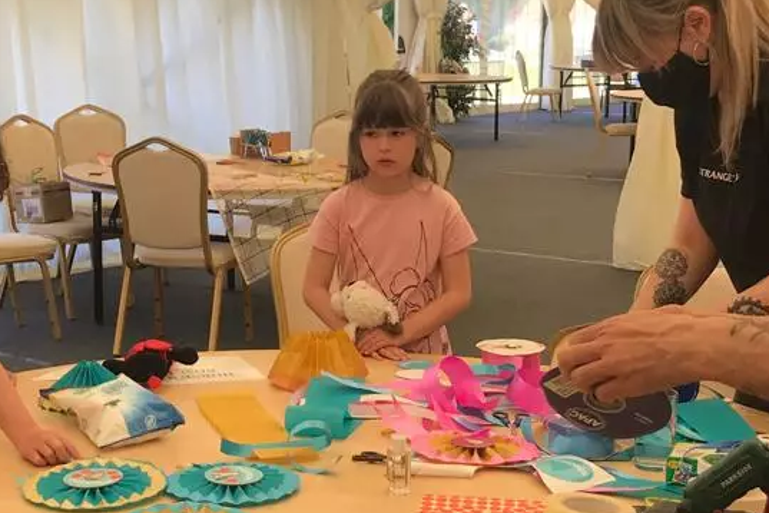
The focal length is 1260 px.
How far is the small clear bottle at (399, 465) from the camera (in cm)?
204.1
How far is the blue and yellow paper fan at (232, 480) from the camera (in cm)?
202.7
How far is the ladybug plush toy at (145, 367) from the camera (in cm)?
261.7
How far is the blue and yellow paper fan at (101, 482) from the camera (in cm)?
202.7
